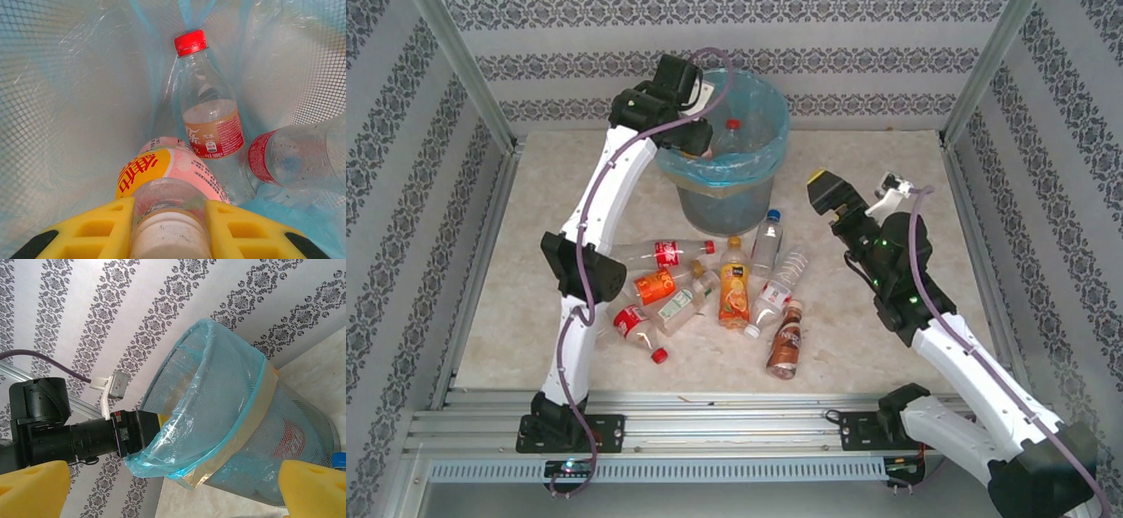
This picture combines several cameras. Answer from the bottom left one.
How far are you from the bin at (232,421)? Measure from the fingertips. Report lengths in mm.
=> 161 mm
